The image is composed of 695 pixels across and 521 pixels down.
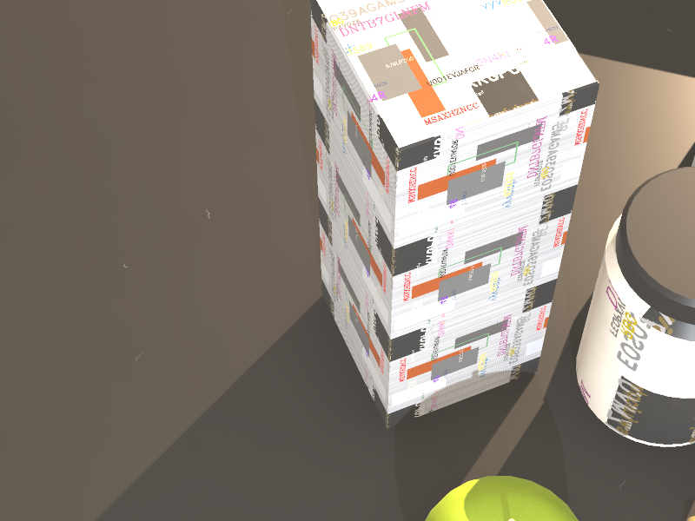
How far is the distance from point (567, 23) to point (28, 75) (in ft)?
0.91

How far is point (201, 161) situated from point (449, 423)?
0.597 ft

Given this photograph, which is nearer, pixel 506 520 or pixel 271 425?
pixel 506 520

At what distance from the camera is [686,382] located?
540 mm

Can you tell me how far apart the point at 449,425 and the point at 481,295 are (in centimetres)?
8.6

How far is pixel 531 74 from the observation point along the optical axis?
454 millimetres

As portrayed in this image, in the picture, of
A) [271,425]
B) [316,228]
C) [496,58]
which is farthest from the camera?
[316,228]

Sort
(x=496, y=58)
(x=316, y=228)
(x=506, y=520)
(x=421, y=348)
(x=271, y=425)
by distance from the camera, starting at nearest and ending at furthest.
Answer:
(x=496, y=58) < (x=506, y=520) < (x=421, y=348) < (x=271, y=425) < (x=316, y=228)

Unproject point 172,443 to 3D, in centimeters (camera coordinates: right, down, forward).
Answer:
(-7.5, 7.8, 59.6)

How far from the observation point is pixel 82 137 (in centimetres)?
68.8

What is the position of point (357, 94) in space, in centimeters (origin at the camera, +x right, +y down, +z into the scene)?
(0.3, -5.5, 46.0)

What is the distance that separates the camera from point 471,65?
1.498 feet

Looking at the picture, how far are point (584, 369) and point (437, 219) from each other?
0.14 m

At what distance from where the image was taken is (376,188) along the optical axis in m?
0.48

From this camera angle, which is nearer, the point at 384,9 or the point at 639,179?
the point at 384,9

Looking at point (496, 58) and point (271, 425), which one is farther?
point (271, 425)

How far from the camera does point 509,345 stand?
58.1 cm

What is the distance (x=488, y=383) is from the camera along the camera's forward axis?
1.977 ft

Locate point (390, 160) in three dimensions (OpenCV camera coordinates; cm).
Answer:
(1.4, -3.2, 44.9)

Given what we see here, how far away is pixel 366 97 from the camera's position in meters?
0.45

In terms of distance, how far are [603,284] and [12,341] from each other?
263mm

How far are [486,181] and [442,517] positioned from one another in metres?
0.13

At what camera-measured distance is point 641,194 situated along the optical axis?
0.53 metres
